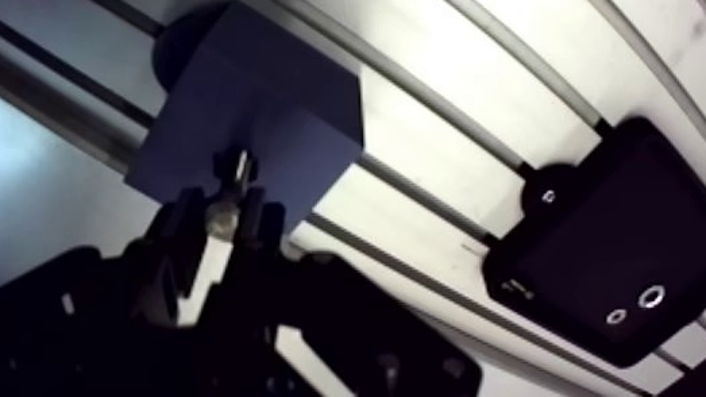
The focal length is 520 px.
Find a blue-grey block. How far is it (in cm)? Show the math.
Position in the image: (263, 97)
Opposite edges: (169, 95), (362, 138)
Size in the image = sqrt((362 - 169)**2 + (138 - 95)**2) = 198 px
Real size ~ 7.7 cm
Distance from the camera = focal length * real size / size in the image = 520 * 7.7 / 198 = 20.2 cm
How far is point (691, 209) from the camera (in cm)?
28.8
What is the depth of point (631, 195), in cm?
28.3
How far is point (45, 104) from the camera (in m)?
0.27
